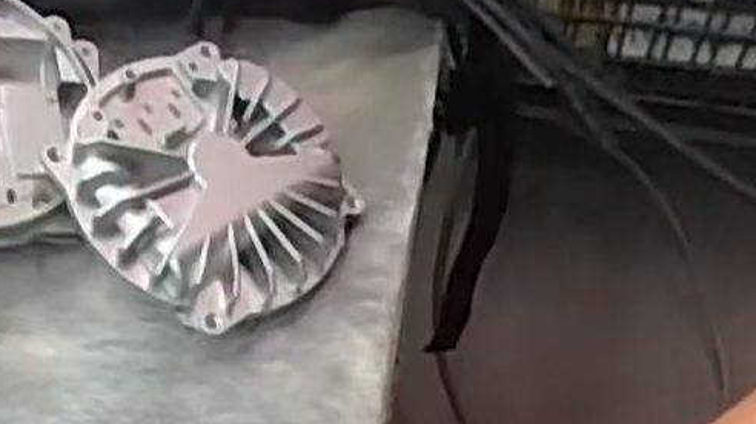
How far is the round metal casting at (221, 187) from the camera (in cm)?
44.9
